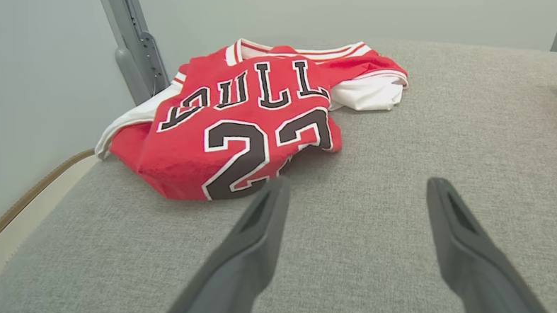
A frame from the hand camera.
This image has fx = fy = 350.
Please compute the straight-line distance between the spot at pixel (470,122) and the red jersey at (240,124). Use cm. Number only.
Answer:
20.4
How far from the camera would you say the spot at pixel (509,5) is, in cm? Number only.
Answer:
65.0
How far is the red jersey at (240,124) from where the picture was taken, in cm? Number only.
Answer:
24.8
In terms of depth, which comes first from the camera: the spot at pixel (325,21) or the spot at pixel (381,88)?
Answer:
spot at pixel (381,88)
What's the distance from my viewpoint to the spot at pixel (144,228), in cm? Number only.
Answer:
26.1
